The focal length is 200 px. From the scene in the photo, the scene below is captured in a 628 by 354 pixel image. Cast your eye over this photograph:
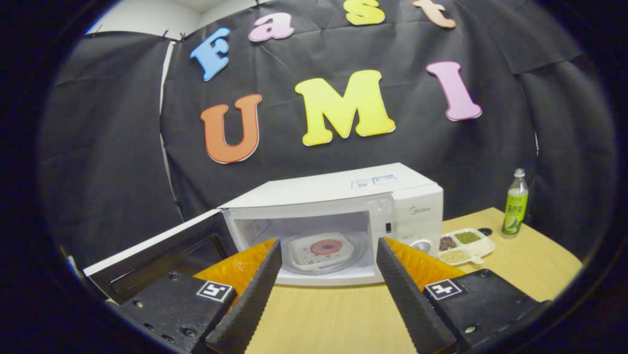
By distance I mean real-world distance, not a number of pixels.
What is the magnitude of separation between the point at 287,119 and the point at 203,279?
2.203 feet

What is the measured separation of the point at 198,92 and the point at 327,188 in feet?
2.495

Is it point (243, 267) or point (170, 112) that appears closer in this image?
point (243, 267)

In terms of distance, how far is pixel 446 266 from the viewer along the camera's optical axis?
0.283 feet

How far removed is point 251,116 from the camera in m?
0.698

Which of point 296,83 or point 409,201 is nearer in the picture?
point 409,201

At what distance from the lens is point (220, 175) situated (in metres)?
0.727

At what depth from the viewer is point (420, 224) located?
25.4 centimetres

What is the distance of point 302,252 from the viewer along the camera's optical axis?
498 mm

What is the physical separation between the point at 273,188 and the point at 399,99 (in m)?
0.544

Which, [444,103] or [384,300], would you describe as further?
[444,103]

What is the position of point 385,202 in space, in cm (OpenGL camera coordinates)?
(10.9, -4.6, -28.0)

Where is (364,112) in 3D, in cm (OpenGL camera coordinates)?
(17.5, 25.4, -62.6)

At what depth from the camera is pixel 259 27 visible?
2.090 ft

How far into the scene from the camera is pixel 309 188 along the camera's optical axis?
0.445 meters

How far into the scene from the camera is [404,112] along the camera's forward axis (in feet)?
1.944

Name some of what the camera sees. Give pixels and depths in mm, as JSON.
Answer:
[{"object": "pink doughnut", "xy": [327, 246], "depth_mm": 492}]

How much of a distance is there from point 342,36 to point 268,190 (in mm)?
735
